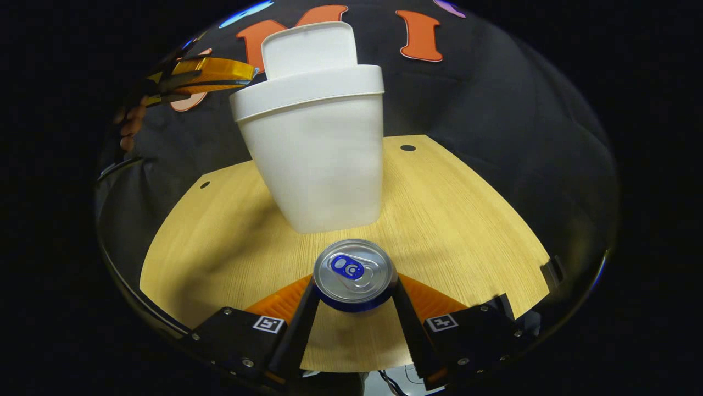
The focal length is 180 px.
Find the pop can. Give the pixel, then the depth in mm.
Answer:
(354, 271), 117 mm

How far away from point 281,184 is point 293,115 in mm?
113

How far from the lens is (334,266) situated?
12.1cm

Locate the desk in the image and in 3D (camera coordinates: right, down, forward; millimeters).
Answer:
(451,220), at (184, 38, 290)

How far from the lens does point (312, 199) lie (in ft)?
0.853

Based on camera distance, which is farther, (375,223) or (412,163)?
(412,163)

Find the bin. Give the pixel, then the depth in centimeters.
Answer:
[319, 154], 20.8 centimeters

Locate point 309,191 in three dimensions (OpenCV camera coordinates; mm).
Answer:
(-62, -19, 247)

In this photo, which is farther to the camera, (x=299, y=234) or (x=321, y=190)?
(x=299, y=234)

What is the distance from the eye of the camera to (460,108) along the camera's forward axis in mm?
480

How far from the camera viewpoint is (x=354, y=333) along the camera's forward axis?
6.42 inches

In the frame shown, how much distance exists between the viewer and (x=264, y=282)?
230mm

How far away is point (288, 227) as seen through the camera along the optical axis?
1.066 feet

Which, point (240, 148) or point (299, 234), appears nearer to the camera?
point (299, 234)

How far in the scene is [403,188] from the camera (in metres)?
0.379

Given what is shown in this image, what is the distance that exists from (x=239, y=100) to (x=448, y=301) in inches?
11.48

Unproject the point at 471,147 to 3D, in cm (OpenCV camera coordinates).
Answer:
(46.6, -24.8, 54.1)

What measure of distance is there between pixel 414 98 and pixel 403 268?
589 mm

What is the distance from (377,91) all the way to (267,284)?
1.119 ft

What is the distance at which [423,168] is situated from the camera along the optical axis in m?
0.437
